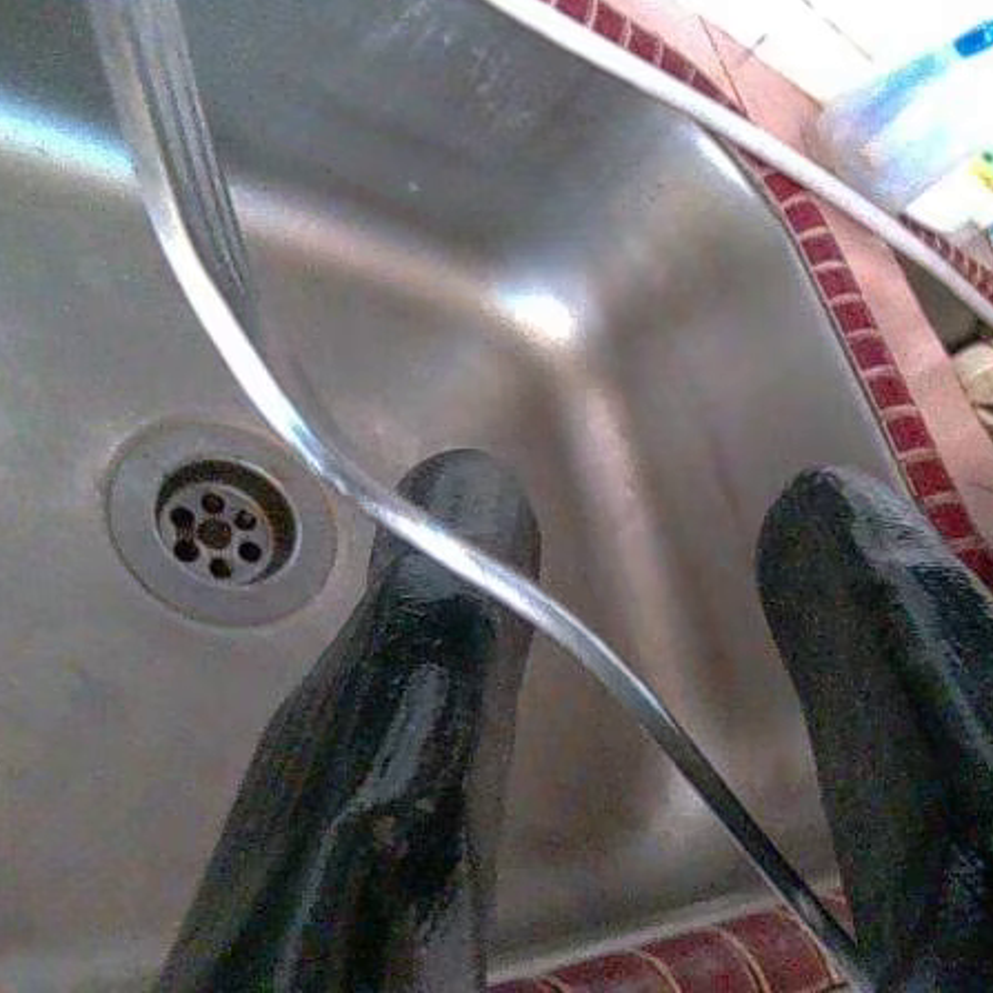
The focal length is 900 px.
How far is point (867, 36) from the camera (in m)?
0.477
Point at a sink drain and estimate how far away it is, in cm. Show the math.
Position in the image: (218, 520)
Edges: (109, 524), (332, 524)
Span in pixels = 332 − 109 = 223 px
Real span ≈ 7.5 cm
Depth = focal length × real span / span in pixels = 900 × 7.5 / 223 = 30.3 cm
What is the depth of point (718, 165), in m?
0.388
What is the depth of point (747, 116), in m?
0.404
